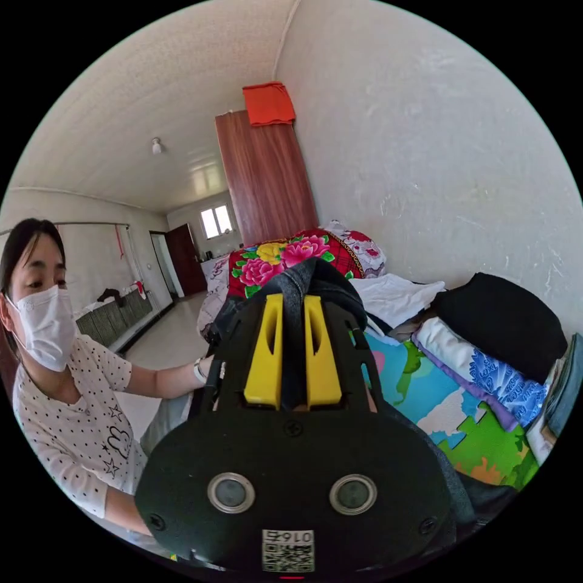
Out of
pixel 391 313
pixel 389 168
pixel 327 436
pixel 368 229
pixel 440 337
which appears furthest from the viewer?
pixel 368 229

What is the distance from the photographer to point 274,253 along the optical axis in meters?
1.140

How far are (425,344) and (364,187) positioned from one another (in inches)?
40.54

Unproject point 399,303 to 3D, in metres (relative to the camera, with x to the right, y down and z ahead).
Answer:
(0.404, 0.041, 0.559)

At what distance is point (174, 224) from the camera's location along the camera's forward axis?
15.675 feet

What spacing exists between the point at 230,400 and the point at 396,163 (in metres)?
1.096

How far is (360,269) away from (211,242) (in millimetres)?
5293

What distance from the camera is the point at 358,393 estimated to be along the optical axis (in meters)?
0.057

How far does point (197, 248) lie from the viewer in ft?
16.507

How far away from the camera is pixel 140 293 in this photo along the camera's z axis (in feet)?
12.121

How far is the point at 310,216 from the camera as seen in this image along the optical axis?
167.1 centimetres

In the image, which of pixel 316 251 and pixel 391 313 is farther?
pixel 316 251

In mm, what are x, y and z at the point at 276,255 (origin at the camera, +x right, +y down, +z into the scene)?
(-98, -244, 1121)

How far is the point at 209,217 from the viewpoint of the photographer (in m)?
4.844

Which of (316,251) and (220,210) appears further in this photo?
(220,210)

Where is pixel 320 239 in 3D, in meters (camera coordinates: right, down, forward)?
(0.186, -0.343, 1.077)

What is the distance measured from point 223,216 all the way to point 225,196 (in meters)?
0.625

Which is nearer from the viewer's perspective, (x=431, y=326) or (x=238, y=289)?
(x=431, y=326)

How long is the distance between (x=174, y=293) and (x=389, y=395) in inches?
275.39

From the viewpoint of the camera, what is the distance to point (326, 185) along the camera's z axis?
138.0cm

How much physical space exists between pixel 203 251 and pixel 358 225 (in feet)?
17.241

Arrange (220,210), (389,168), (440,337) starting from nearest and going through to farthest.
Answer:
(440,337) < (389,168) < (220,210)

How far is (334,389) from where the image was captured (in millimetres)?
60
